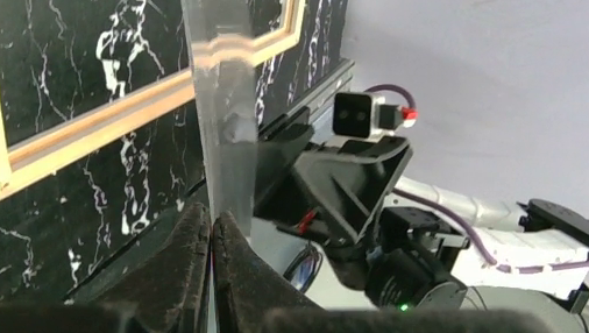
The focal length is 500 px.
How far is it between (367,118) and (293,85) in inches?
11.10

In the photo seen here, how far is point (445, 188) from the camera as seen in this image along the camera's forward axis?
97.9 cm

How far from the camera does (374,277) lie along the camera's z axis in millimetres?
444

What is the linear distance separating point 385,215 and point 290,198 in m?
0.111

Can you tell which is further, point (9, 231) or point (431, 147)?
point (431, 147)

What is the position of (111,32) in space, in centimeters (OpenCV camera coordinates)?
(-13.6, -10.0, 35.6)

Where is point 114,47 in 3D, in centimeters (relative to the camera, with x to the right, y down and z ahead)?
(-13.6, -9.1, 36.5)

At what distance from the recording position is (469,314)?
35mm

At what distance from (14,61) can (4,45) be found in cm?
1.3

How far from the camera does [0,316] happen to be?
0.030 metres

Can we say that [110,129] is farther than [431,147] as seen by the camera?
No

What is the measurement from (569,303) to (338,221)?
401 millimetres

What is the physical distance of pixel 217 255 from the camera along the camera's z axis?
10.4 centimetres

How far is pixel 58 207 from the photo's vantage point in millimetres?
369

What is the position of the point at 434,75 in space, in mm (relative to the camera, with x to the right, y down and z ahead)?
(232, -155, 887)

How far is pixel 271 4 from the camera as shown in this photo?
57.3 cm

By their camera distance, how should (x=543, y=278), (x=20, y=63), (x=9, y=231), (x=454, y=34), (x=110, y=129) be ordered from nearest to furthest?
(x=20, y=63) → (x=9, y=231) → (x=110, y=129) → (x=543, y=278) → (x=454, y=34)

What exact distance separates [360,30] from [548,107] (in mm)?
318

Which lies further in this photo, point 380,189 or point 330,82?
point 330,82

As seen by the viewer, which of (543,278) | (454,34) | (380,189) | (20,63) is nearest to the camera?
(20,63)

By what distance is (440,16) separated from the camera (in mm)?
836

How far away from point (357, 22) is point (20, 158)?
0.697 metres

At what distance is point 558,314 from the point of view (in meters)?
0.885
